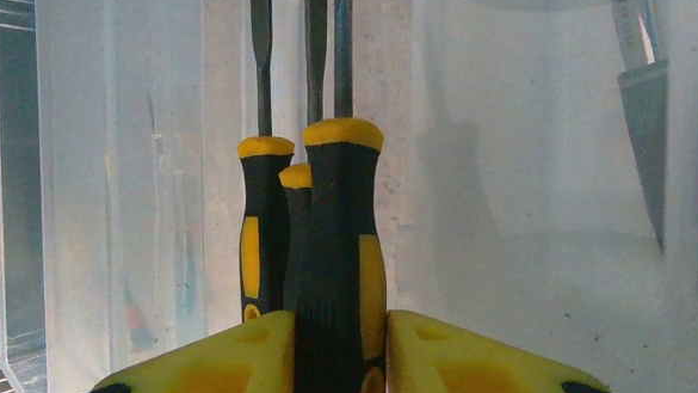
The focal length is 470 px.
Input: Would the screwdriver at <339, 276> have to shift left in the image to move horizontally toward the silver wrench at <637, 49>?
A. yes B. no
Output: B.
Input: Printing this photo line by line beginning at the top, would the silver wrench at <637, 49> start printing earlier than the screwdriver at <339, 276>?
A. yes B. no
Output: A.
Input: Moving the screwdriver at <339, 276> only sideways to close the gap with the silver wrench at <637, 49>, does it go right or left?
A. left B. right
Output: B.
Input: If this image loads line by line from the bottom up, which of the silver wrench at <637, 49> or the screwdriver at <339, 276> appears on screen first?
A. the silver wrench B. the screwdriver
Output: B.
